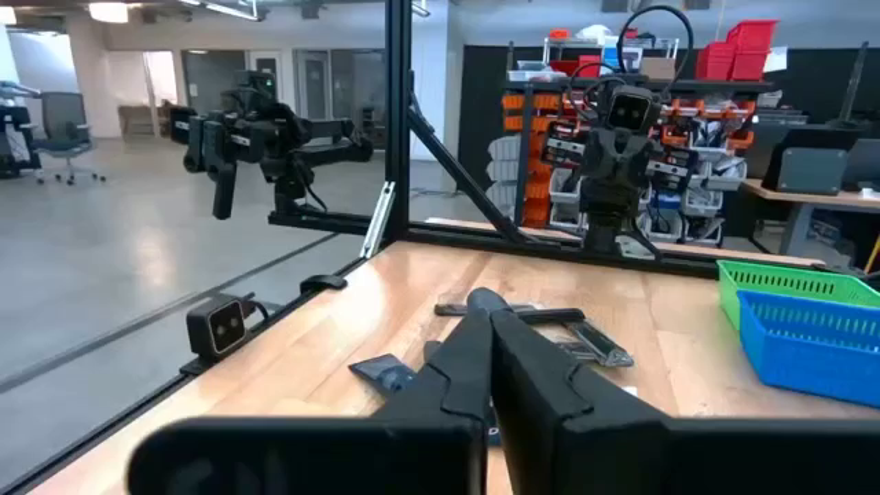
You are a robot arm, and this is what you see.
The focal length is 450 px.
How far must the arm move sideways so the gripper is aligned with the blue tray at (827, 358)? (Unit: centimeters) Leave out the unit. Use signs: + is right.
32.6
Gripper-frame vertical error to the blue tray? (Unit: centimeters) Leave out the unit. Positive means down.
16.7
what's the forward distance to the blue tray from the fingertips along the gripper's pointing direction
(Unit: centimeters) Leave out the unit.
23.3
